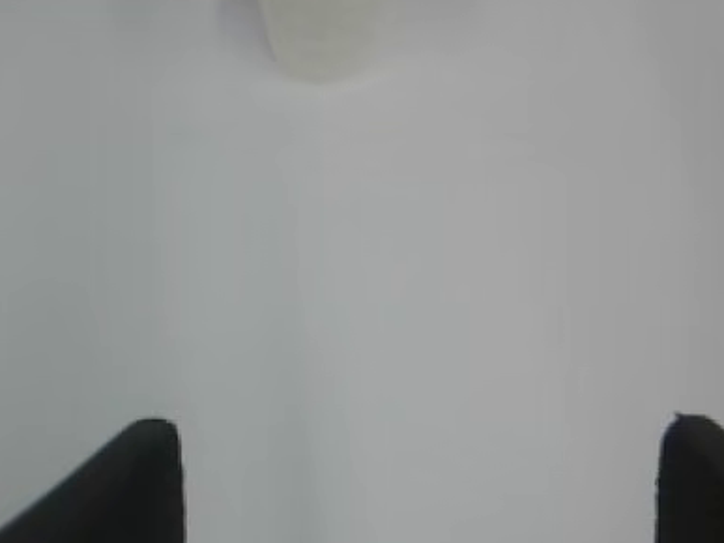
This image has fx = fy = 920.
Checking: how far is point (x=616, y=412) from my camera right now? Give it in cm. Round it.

39 cm from the camera.

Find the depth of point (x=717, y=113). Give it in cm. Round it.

Point (x=717, y=113) sits about 46 cm away.

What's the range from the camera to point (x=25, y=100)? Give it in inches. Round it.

About 18 in.

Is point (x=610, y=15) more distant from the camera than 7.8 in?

Yep.

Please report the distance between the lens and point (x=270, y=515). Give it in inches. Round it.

Somewhere near 14 in.

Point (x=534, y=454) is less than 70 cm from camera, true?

Yep.

